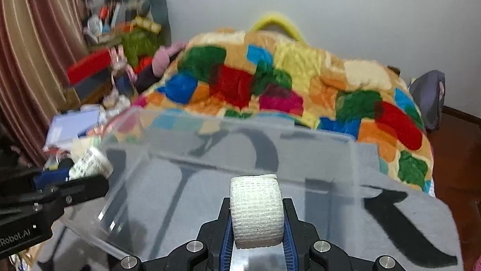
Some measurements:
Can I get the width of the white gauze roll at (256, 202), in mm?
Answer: I'd put it at 25 millimetres.
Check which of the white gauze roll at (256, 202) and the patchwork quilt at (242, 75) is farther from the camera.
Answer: The patchwork quilt is the farther one.
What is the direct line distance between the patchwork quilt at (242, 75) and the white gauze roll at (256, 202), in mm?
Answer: I'd say 601 millimetres.
